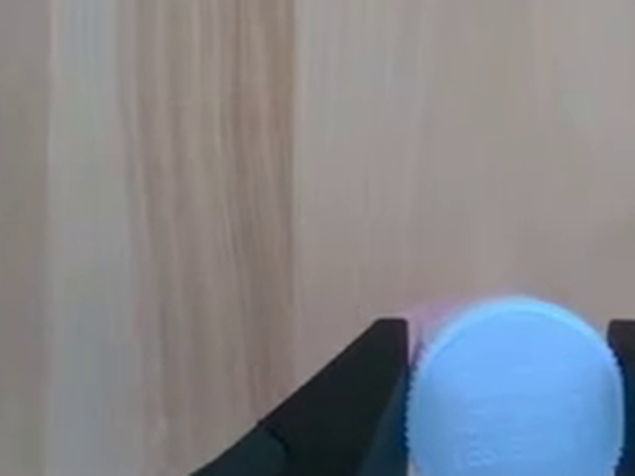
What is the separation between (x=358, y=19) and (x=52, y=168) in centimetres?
6.6

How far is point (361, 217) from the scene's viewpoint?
0.540 ft

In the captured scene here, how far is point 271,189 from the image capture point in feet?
0.542

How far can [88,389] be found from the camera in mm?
164

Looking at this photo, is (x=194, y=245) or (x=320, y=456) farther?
(x=194, y=245)

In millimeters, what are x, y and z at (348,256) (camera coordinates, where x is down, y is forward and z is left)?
(3, 164, -7)

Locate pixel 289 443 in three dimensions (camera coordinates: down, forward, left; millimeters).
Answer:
(18, 74, 2)

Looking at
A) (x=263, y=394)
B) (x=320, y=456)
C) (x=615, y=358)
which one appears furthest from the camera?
(x=263, y=394)

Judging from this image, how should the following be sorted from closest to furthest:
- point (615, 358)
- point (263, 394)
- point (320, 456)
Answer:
point (320, 456) → point (615, 358) → point (263, 394)

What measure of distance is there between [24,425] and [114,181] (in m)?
0.049

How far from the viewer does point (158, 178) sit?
0.166m

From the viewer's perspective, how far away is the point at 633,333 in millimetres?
99

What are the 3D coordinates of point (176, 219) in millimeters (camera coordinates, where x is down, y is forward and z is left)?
(-4, 166, 27)

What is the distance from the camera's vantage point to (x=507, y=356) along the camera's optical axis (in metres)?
0.093

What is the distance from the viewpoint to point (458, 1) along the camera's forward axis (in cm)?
16.7

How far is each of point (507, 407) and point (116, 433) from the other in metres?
0.094

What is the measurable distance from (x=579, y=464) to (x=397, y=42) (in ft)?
0.329

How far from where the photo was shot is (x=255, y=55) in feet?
0.548

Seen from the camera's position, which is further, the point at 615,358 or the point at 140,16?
the point at 140,16

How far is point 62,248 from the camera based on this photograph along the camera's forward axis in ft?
0.544

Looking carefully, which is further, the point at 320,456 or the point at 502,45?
the point at 502,45

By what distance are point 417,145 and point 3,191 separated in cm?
8.0

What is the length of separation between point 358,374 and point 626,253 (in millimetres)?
94
